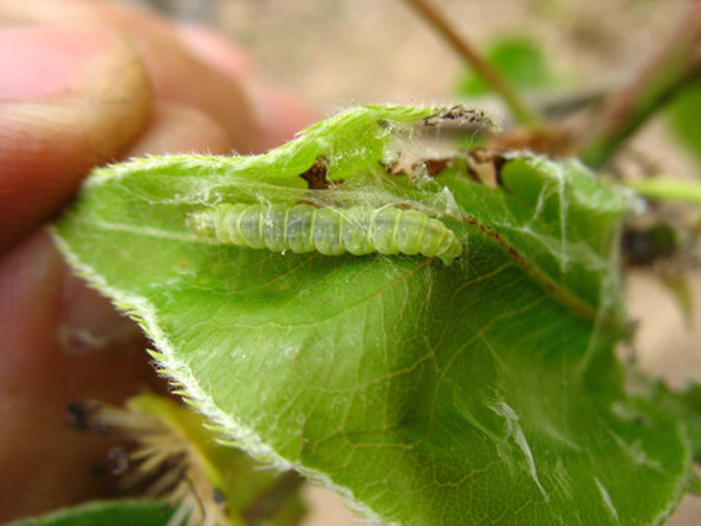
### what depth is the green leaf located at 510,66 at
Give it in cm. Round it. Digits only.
12

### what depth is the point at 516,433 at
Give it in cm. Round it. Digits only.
4

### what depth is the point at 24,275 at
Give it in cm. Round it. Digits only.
6

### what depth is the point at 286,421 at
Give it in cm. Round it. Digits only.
4

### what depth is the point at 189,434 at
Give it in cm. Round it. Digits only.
5

